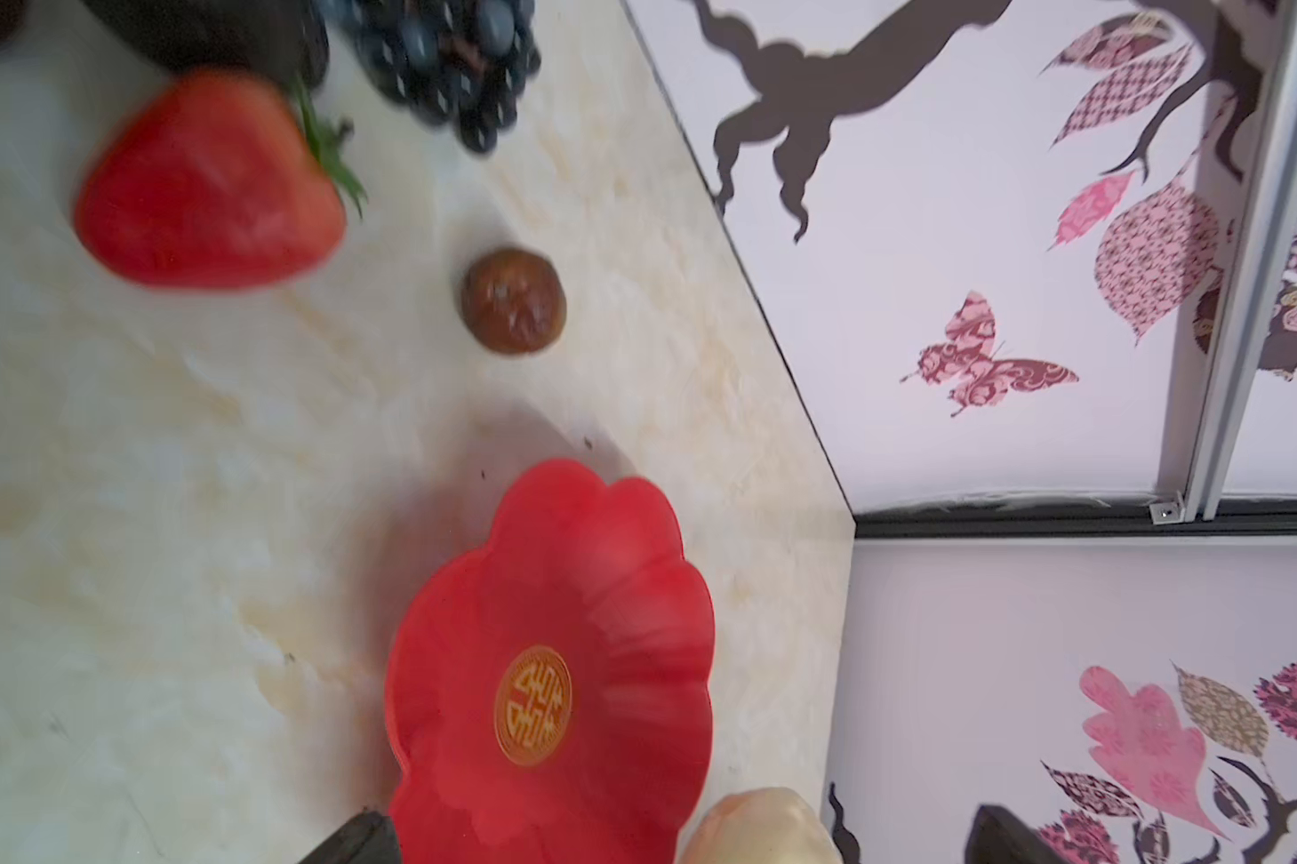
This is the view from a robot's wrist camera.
In standard image coordinates, is the x value of the strawberry near (212, 207) greater than half the image width?
no

If a robot cleared objects in order of distance from the camera, nearest first, would the dark fruit near (515, 296) be cleared before the strawberry near (212, 207)?
no

To grab the dark fruit near (515, 296) from the side while staying clear of the strawberry near (212, 207), approach from its right or left side, camera's view?
right

With only the camera's flash as light, would the dark fruit near (515, 296) receive more flash light than the strawberry near (212, 207)?
no

